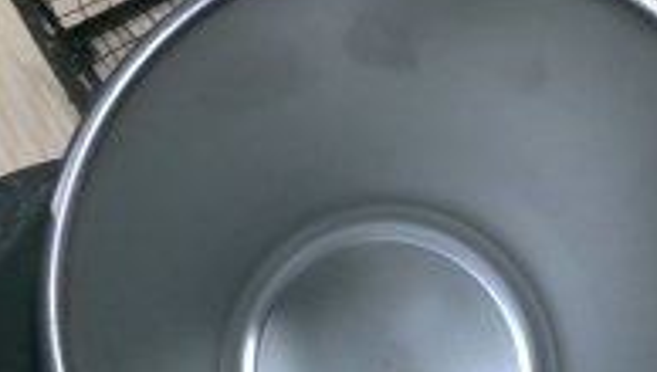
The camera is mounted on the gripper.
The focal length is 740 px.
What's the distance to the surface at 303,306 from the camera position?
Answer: 11.6 cm
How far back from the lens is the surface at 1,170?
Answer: 33.2 cm
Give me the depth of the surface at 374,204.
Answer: 11.8 cm
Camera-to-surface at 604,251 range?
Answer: 10.1 cm
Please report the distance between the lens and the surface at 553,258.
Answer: 10.8 cm
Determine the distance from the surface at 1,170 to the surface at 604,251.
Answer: 29.5 cm
